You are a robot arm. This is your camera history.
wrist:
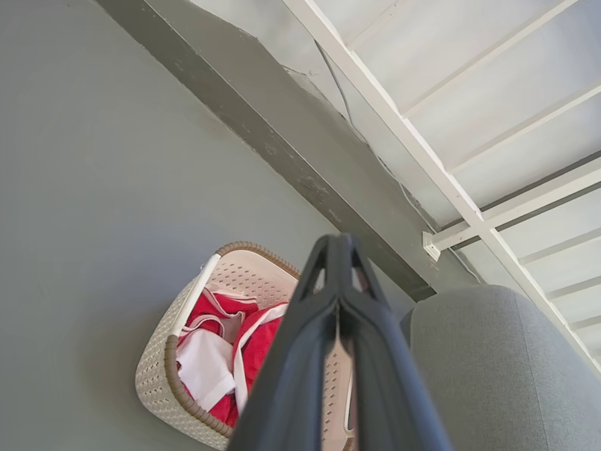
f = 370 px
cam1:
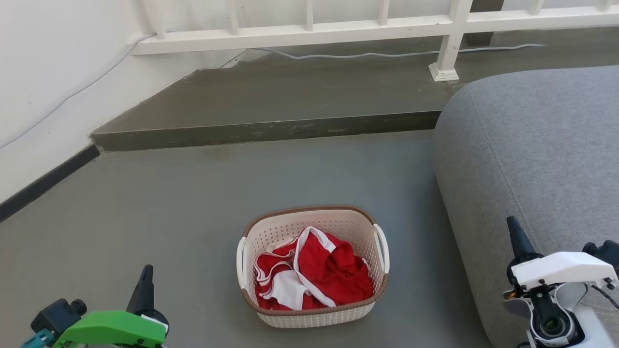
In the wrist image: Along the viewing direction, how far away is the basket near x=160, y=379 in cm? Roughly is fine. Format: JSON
{"value_cm": 38}

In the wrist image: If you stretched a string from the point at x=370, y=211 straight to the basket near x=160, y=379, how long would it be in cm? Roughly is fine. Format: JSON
{"value_cm": 66}

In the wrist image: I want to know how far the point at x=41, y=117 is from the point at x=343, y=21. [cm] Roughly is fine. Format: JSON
{"value_cm": 63}

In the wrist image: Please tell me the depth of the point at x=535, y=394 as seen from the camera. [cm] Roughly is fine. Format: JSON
{"value_cm": 52}

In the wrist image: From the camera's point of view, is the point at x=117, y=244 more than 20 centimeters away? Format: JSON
{"value": true}

